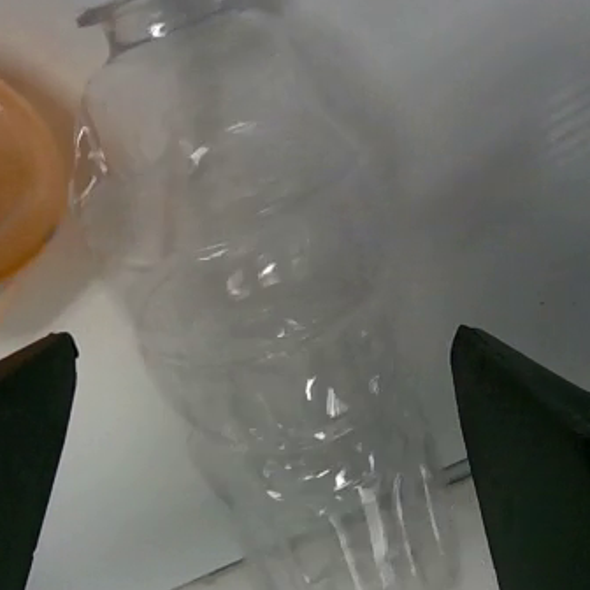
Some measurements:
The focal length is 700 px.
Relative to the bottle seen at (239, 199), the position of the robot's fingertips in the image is lower.
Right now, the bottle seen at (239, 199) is 5.5cm from the gripper tips.
